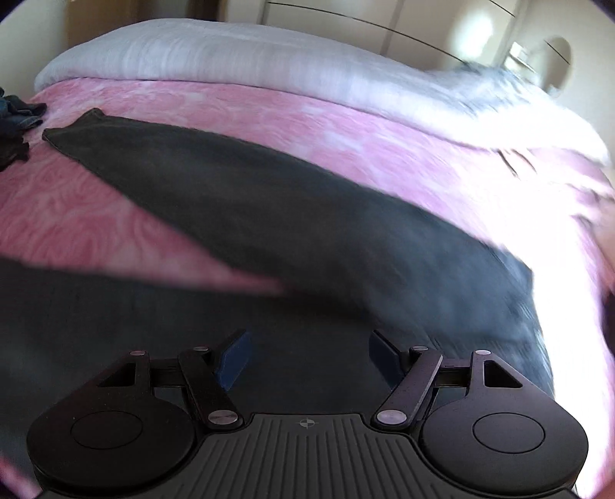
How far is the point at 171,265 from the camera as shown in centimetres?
25.1

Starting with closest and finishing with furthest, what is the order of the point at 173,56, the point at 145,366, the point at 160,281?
the point at 145,366, the point at 160,281, the point at 173,56

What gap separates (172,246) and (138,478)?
0.26 metres

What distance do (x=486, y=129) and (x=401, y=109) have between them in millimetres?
271

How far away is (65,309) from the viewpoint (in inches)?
7.46

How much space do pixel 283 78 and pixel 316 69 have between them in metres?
0.08

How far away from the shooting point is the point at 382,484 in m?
0.04

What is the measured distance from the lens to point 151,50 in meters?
0.51

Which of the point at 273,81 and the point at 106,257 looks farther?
the point at 273,81

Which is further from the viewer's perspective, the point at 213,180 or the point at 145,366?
the point at 213,180

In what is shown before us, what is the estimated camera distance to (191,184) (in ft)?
1.09

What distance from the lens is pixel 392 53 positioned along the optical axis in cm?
159.7

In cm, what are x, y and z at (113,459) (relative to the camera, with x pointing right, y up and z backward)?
(-3.9, -3.8, -3.7)

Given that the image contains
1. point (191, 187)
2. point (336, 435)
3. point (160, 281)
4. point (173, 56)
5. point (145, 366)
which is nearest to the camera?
point (336, 435)

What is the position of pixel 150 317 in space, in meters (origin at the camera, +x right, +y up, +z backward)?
(-0.133, -0.042, -0.212)

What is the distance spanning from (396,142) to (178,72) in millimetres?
566

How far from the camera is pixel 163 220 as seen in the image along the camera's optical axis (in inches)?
11.23

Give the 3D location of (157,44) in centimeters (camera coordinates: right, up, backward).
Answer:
(-40.3, 58.9, -50.7)

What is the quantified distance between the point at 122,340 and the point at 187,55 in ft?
2.30

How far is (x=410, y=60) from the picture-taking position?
161.1 centimetres

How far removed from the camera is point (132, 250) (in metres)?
0.25

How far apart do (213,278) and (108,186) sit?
21.9cm

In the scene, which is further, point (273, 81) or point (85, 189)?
point (273, 81)
